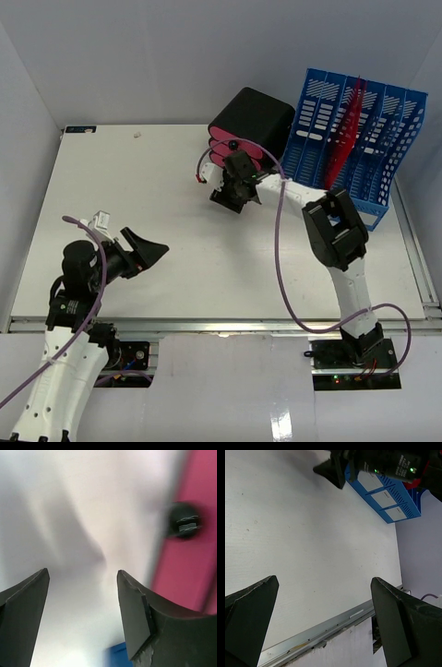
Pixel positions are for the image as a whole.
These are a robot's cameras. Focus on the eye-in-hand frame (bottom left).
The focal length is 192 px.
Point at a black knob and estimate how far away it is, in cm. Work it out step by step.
Location: (183, 521)
Endpoints: (182, 539), (187, 502)
Apparent size = √((187 - 182)² + (539 - 502)²) = 37 px
True size ≈ 2.8 cm
Depth = focal length · true size / apparent size = 192 · 2.8 / 37 = 14.5 cm
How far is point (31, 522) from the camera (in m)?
0.141
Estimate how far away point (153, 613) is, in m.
0.070
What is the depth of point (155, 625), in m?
0.064
